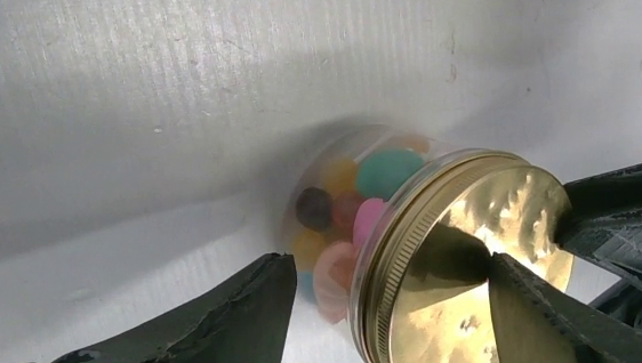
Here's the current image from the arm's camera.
How far does the camera sit from the spot at pixel 572,171? No need to be exact. Answer in a sentence.
Answer:
The spot at pixel 572,171 has a depth from the camera of 10 in.
Does the spot at pixel 107,271 fall at a range of less than 3 in from the camera?
Answer:
no
What is the distance between the camera and the spot at pixel 366,67? No need to be exact. Answer in a sentence.
Answer:
The camera is separated from the spot at pixel 366,67 by 7 in.
How far back from the lens is the spot at pixel 506,216? No need to be exact. Answer in a sentence.
Answer:
The spot at pixel 506,216 has a depth from the camera of 5 in.
I want to know how far the spot at pixel 117,7 is from the camera. No need to be exact. Answer in a sentence.
Answer:
The distance from the camera to the spot at pixel 117,7 is 5 in.
Give me the depth of the spot at pixel 356,50. No need to be exact. Answer in a sentence.
Answer:
Along the camera's viewing axis, the spot at pixel 356,50 is 6 in out.
Tell me how far into the scene the spot at pixel 13,37 sits, measured from the camera. No need to be exact. Answer in a sentence.
Answer:
The spot at pixel 13,37 appears at a camera distance of 5 in.
Estimate how far the spot at pixel 117,7 lies from the spot at pixel 572,171 in the physical scene. No need to be exact. Answer in a sentence.
Answer:
Between the spot at pixel 572,171 and the spot at pixel 117,7, the distance is 9 in.
